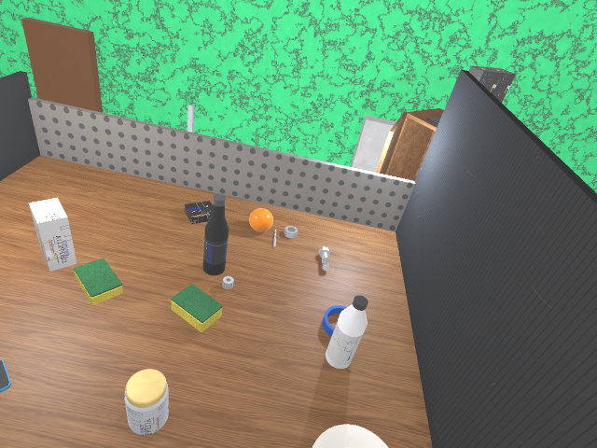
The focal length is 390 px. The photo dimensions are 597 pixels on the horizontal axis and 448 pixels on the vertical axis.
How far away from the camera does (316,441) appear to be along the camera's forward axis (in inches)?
28.34

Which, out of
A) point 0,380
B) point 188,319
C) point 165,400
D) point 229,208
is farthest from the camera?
point 229,208

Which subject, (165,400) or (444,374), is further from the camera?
(444,374)

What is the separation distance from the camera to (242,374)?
2.684 ft

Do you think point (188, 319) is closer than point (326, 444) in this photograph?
No

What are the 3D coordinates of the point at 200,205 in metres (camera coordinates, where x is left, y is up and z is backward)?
(0.315, 0.058, -1.232)

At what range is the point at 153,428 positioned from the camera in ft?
2.232

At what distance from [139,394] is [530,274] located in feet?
2.133

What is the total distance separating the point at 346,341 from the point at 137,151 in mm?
939

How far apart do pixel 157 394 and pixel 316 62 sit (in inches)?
101.80

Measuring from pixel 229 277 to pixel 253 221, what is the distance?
0.235m

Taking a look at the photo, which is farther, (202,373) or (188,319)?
(188,319)

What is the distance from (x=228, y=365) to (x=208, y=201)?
1.945 ft

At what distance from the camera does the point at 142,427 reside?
66.8 centimetres

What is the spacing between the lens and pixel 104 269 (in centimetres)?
93.8

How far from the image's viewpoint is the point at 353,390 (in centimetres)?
83.6

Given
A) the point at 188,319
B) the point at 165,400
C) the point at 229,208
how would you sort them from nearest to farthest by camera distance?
the point at 165,400 → the point at 188,319 → the point at 229,208

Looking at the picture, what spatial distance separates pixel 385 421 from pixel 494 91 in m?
1.111

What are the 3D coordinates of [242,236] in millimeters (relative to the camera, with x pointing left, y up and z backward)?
(174, -39, -1189)

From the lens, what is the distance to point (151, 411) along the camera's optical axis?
2.114 feet

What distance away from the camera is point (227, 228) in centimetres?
97.0

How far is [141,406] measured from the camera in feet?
2.075

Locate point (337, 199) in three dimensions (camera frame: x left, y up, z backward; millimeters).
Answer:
(-132, 85, -1317)
